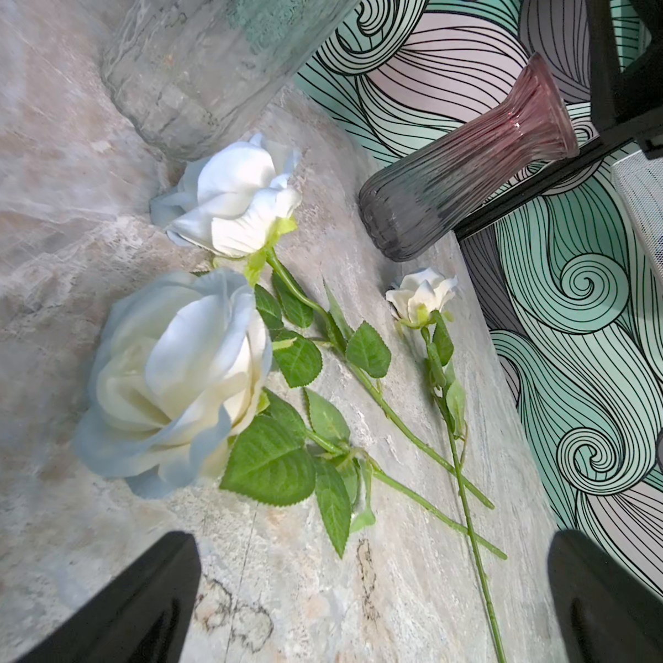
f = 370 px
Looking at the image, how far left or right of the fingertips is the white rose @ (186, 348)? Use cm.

Around 6.5 centimeters left.

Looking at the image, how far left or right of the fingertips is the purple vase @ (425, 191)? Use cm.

Around 5.8 centimeters right.

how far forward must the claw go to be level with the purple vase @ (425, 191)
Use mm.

364 millimeters forward.

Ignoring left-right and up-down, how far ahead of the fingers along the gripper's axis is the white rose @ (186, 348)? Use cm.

I'd say 5.2 centimeters.

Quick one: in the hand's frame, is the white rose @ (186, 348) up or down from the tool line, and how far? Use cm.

The gripper should go 2.6 centimeters up.

